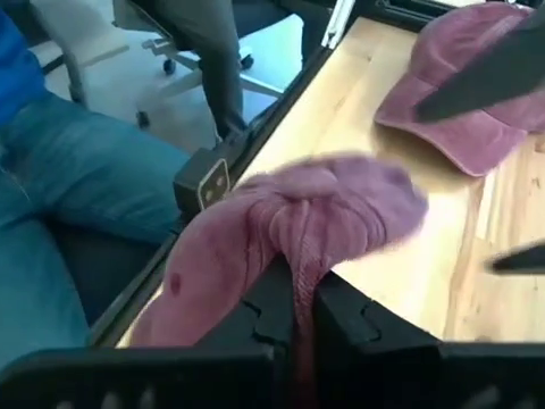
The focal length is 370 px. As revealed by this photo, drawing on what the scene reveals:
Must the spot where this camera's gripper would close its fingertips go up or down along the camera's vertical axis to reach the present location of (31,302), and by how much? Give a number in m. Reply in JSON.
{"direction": "down", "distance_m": 0.119}

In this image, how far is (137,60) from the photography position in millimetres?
1805

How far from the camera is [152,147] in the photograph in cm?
65.8

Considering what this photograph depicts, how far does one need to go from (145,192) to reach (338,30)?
0.392 meters

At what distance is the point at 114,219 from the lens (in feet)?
2.004

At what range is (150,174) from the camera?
621 millimetres

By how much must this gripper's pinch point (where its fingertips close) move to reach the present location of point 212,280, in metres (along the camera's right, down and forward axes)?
(-0.026, 0.005, 0.007)

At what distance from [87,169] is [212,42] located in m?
0.664

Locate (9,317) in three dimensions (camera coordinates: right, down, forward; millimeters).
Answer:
(-355, 153, 482)

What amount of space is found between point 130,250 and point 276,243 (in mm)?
581

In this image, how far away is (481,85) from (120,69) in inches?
75.62

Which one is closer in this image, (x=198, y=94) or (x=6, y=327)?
(x=6, y=327)

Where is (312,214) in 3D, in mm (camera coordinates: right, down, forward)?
(11, 3, 104)

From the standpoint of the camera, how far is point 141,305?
29.1cm

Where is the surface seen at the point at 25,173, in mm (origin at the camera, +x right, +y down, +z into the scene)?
(-399, -50, 578)

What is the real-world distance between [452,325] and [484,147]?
19.2 cm

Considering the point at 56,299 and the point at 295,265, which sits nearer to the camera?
the point at 295,265

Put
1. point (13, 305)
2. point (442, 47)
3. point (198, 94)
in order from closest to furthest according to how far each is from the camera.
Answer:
1. point (442, 47)
2. point (13, 305)
3. point (198, 94)

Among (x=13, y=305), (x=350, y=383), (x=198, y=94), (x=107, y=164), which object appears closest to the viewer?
(x=350, y=383)

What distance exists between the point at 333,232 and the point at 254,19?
4.207 ft

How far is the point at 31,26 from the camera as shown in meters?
0.694

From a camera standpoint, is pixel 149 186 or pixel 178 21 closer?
pixel 149 186

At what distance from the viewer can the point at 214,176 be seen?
316mm

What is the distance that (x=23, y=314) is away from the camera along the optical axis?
0.491 meters

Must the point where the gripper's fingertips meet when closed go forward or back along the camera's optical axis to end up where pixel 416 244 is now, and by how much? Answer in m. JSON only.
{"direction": "forward", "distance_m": 0.233}

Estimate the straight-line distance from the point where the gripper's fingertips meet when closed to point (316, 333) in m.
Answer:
0.031

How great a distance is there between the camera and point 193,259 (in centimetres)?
12.0
